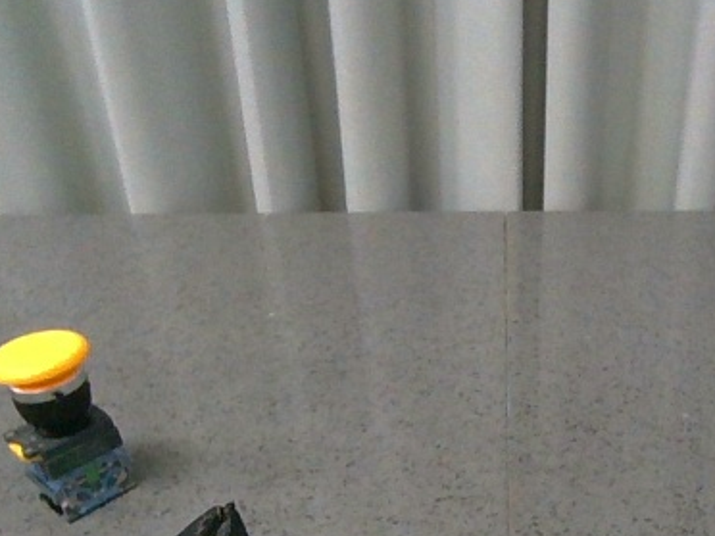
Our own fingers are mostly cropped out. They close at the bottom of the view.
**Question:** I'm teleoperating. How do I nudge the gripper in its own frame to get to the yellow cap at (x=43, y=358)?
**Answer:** Move the gripper 0.184m to the left, 0.089m down and 0.193m forward.

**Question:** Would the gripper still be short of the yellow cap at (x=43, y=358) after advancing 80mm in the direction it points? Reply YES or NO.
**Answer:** YES

